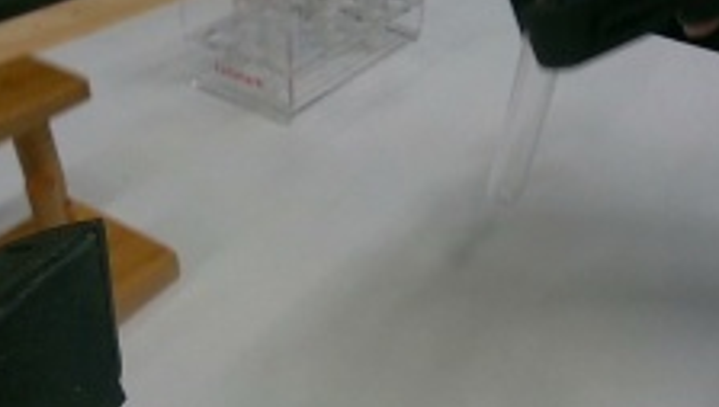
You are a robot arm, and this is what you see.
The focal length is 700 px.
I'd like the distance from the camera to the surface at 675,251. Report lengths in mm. Approx. 334 mm.
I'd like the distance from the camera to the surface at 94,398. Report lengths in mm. Approx. 82 mm.
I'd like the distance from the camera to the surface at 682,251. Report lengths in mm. Approx. 334 mm.
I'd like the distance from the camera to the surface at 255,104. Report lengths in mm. Approx. 421 mm.
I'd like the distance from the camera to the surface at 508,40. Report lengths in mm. Approx. 520 mm.
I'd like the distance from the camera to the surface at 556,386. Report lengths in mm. Approx. 266 mm.
